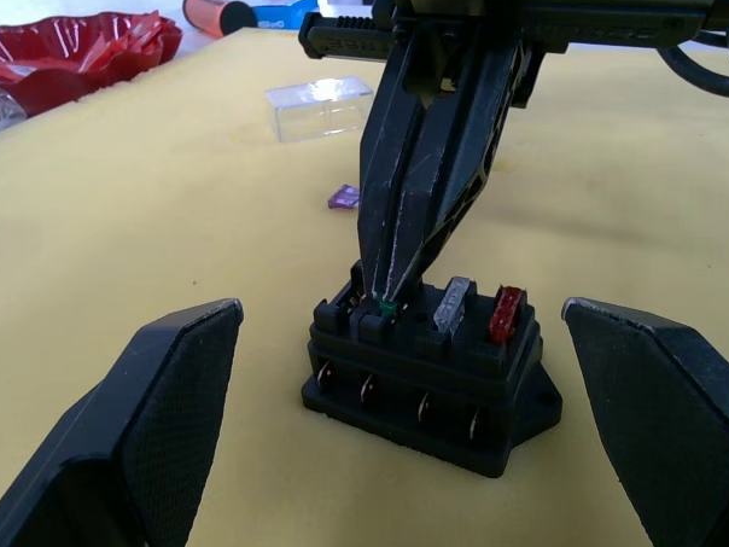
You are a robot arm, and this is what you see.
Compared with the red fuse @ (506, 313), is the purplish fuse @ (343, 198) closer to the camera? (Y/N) N
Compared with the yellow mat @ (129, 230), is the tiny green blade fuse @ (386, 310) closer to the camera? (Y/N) Y
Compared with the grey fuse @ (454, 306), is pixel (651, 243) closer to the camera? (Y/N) N
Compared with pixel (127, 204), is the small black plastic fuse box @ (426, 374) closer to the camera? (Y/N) Y
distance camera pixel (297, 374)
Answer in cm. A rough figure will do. Pixel (297, 374) is at a depth of 16cm.
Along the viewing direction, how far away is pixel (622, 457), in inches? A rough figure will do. Measured from the camera, pixel (622, 457) is 3in away.
